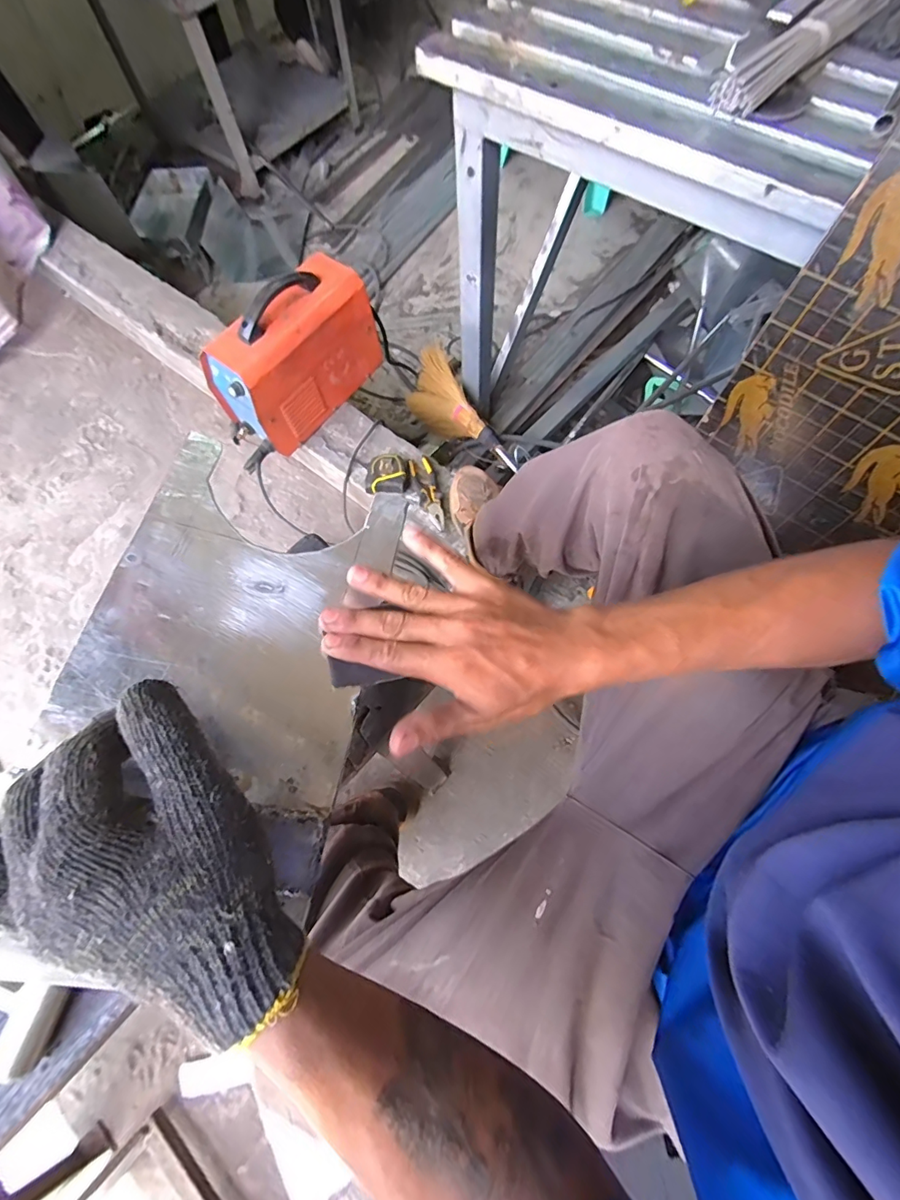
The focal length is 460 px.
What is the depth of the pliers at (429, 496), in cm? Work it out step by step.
Edge pixels: (427, 456), (440, 528)
True size parallel to the image plane ≈ 14.7 cm
Apparent size = √((440 - 427)² + (528 - 456)²) = 73 px
Distance = focal length × true size / apparent size = 460 × 14.7 / 73 = 92.6 cm
